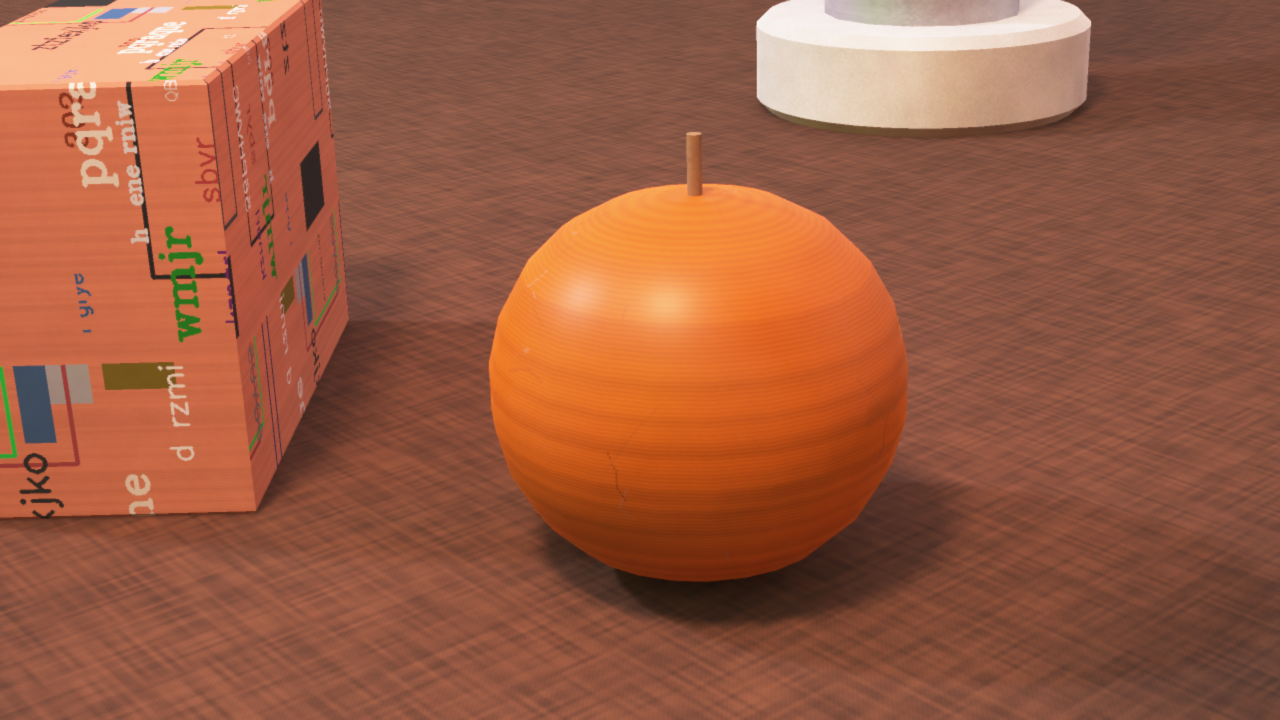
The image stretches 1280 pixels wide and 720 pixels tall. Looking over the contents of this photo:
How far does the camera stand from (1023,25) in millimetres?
606

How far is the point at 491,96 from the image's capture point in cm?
68.9

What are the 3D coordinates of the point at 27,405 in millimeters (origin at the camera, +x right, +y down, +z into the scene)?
(-113, 8, 315)

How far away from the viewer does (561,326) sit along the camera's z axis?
0.873ft

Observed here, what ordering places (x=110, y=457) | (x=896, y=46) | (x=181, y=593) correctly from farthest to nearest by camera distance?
(x=896, y=46) → (x=110, y=457) → (x=181, y=593)

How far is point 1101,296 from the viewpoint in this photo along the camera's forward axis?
431mm

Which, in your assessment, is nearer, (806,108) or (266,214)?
(266,214)

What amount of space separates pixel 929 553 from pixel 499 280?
0.188 metres

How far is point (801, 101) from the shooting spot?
61.6 cm

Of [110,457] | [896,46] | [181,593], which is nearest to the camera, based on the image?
[181,593]

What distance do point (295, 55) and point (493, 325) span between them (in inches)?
3.41

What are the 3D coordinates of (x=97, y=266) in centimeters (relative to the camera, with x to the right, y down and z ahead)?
(-9.7, -1.7, 30.6)

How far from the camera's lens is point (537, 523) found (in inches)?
12.46

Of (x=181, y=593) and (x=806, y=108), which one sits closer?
(x=181, y=593)

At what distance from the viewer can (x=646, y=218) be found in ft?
0.896

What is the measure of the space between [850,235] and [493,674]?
0.252 meters

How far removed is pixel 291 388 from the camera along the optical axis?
357 millimetres

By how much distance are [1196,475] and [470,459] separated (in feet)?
0.466

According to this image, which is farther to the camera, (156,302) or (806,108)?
(806,108)

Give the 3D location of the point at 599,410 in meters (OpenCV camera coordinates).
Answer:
(-0.006, 0.008, 0.261)

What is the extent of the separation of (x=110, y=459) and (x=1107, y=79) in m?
0.485

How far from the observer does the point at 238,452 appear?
319 mm

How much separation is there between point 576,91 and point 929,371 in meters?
0.341
